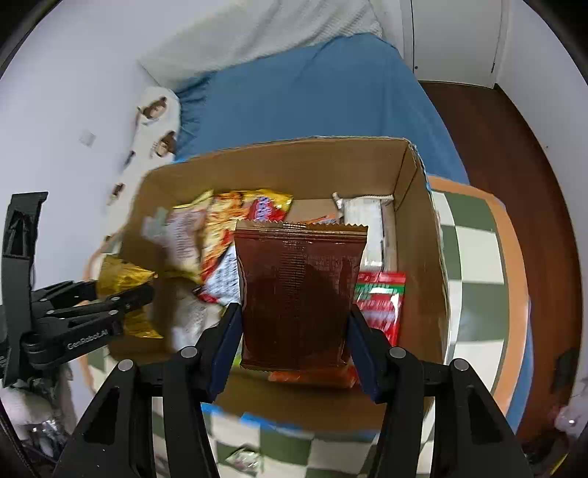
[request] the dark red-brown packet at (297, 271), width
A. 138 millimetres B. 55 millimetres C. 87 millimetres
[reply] B.
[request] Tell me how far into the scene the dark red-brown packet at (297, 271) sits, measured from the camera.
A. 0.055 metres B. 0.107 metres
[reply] B.
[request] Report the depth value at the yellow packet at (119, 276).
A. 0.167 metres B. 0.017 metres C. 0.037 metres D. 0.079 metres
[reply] A.
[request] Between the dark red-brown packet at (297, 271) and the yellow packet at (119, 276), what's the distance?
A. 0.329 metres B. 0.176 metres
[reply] B.
